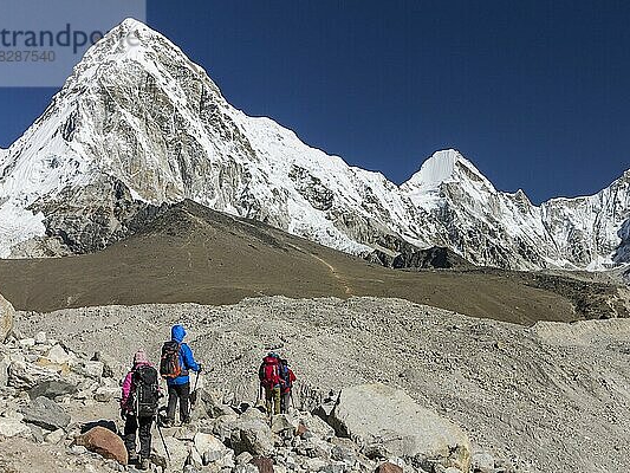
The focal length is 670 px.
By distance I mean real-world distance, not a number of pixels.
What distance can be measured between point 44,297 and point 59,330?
46.0m

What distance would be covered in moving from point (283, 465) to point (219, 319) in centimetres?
2899

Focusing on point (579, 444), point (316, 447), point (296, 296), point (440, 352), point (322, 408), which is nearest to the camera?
point (316, 447)

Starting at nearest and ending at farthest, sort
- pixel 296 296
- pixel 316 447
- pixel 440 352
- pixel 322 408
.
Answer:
pixel 316 447 < pixel 322 408 < pixel 440 352 < pixel 296 296

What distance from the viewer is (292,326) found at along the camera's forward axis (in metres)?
37.8

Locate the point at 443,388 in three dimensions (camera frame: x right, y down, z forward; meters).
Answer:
(5.84, 6.89, 30.07)

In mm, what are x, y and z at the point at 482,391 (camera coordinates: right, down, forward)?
(7621, 7065, 30115)

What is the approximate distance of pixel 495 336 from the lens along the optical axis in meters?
36.7

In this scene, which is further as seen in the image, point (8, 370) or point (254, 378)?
point (254, 378)

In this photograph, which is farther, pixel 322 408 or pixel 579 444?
pixel 579 444

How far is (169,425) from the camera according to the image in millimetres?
13620

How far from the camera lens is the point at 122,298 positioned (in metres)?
72.4

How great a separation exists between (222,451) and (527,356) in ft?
82.8

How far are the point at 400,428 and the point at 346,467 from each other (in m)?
3.88

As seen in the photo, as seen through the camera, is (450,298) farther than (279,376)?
Yes

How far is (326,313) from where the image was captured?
42712mm

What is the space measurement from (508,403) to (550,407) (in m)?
1.94

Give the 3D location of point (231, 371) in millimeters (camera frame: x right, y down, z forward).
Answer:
(-3742, 6044, 29716)

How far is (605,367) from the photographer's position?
38617 mm

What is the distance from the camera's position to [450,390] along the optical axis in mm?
29836

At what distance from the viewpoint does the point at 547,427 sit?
27.4 meters

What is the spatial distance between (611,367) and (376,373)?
55.2ft

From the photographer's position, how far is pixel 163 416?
45.5ft
